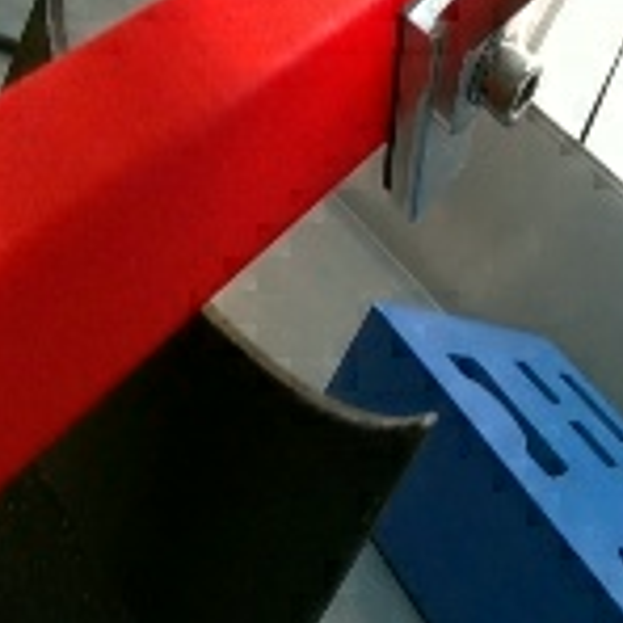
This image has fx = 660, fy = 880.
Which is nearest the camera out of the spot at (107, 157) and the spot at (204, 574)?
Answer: the spot at (107, 157)
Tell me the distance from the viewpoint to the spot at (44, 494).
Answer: 0.151m
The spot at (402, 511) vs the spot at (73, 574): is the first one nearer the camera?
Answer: no
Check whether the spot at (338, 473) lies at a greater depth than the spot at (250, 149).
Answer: yes
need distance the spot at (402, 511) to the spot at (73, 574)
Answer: 0.124m
